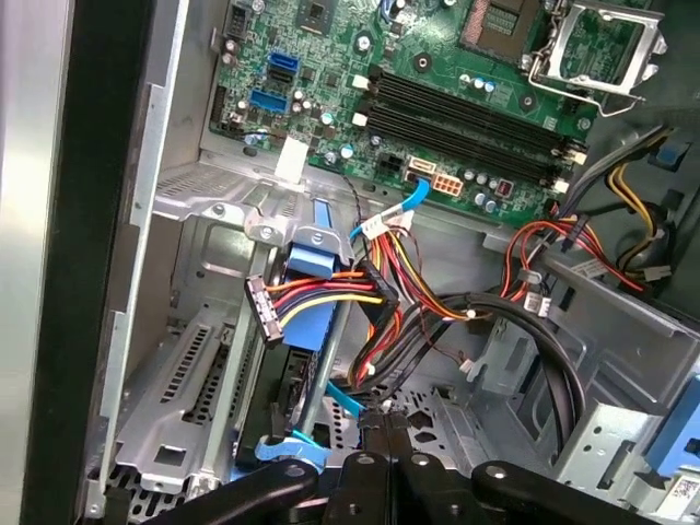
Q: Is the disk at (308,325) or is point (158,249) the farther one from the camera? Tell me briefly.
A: point (158,249)
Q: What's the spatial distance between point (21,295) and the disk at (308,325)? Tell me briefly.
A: approx 3.8 in
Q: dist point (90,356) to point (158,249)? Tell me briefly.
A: Roughly 4.6 in in a straight line.
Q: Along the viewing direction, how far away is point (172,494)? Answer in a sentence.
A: It's about 7.6 in away.
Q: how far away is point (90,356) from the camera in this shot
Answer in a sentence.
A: The camera is 5.9 in from point (90,356).
